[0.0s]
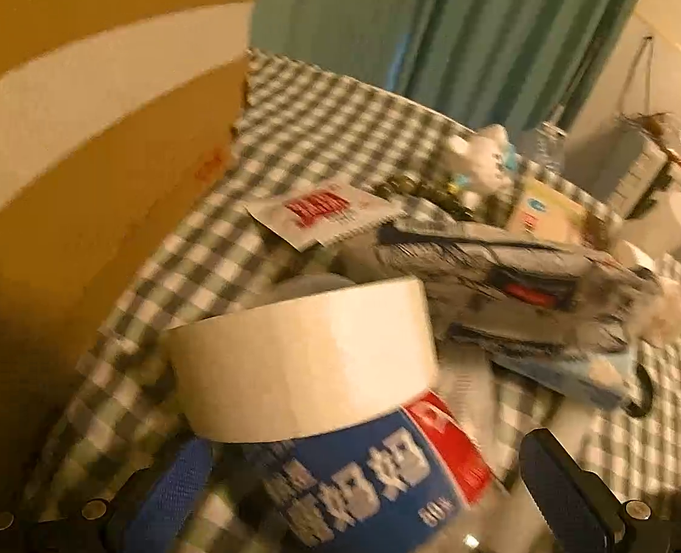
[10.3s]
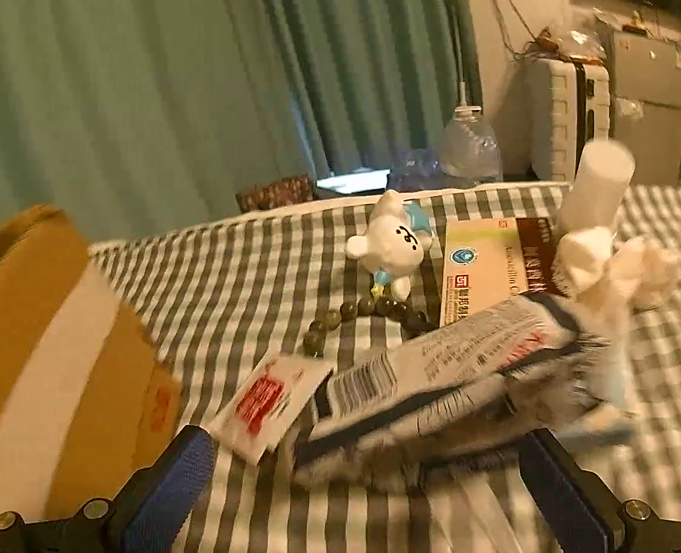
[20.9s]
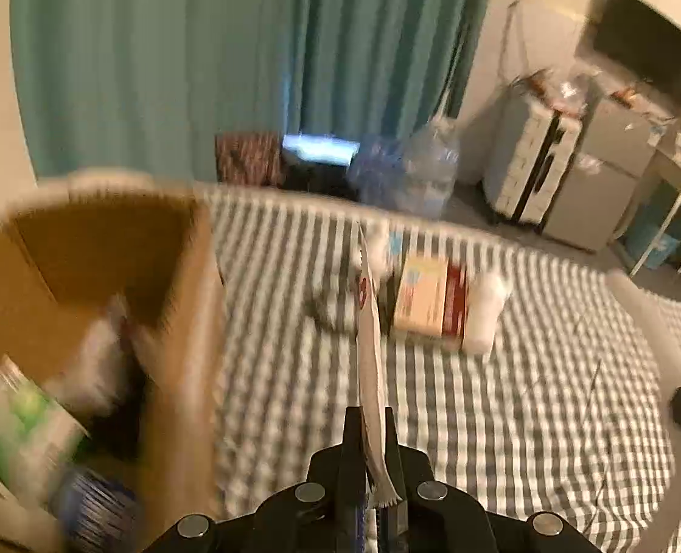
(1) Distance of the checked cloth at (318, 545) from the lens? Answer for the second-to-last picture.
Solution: The camera is 139mm from the checked cloth at (318, 545).
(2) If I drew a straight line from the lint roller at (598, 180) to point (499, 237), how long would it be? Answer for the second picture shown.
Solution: The distance is about 78mm.
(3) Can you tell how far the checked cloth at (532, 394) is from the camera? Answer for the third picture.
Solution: The depth is 338mm.
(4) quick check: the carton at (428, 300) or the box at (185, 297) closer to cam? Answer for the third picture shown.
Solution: Closer: the box
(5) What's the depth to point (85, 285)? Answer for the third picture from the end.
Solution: Around 111mm.
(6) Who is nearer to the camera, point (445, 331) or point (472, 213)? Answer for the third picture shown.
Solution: Point (445, 331), by the look of it.
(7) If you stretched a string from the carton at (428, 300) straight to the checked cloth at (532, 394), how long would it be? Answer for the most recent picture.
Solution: Around 149mm, point to point.
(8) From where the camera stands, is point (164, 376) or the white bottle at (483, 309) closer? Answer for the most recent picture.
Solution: point (164, 376)
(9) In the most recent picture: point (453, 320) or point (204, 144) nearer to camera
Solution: Point (453, 320), by the look of it.
